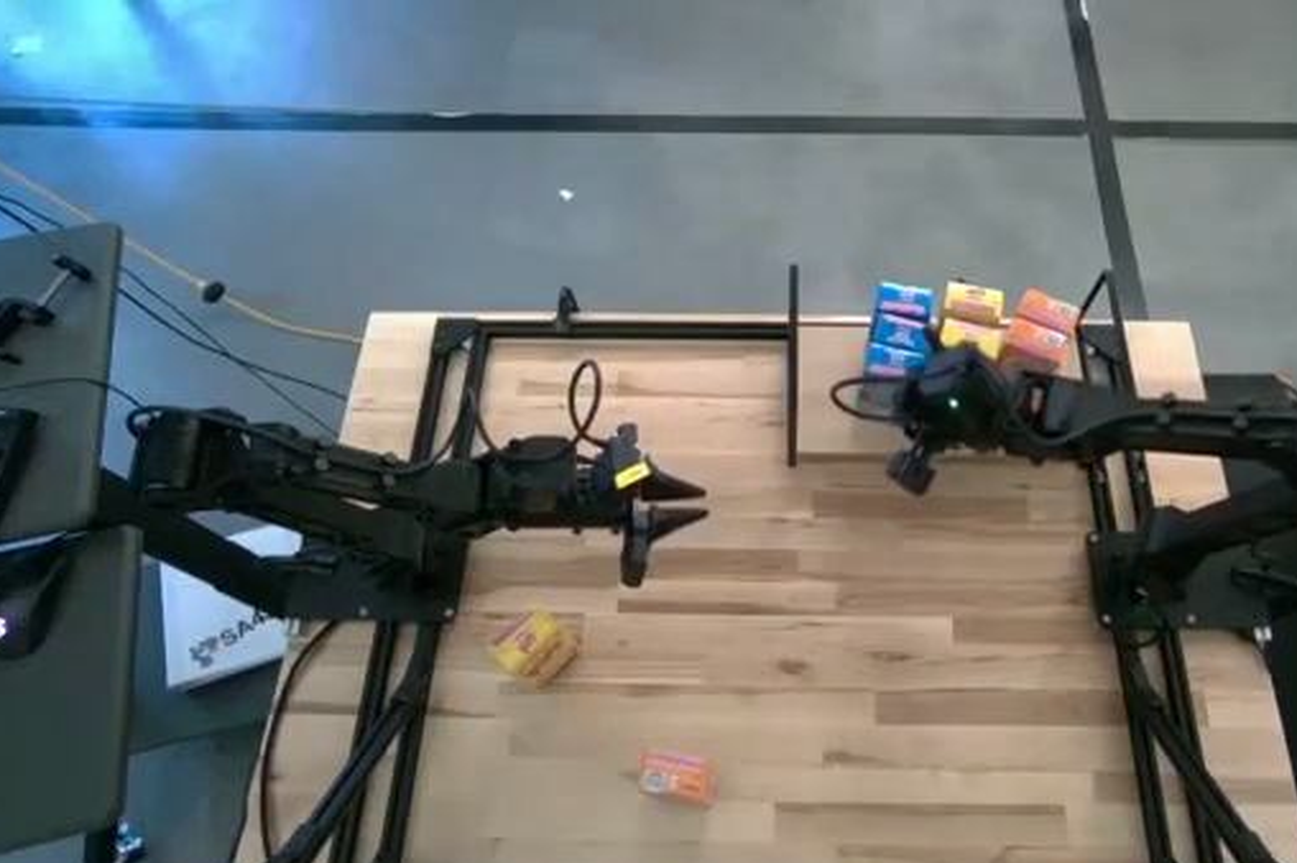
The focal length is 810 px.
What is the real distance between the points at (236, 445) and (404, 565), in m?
0.229
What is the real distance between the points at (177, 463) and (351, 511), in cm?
19.2
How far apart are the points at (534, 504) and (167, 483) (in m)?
0.304
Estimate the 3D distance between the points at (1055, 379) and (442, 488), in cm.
61.3
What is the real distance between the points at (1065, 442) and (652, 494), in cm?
44.1
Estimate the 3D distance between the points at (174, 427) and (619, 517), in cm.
40.1
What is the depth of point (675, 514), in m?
0.885
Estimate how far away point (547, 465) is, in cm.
77.8
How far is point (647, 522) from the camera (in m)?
0.861
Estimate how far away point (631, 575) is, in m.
0.834
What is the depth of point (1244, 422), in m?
0.693
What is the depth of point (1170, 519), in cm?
90.3
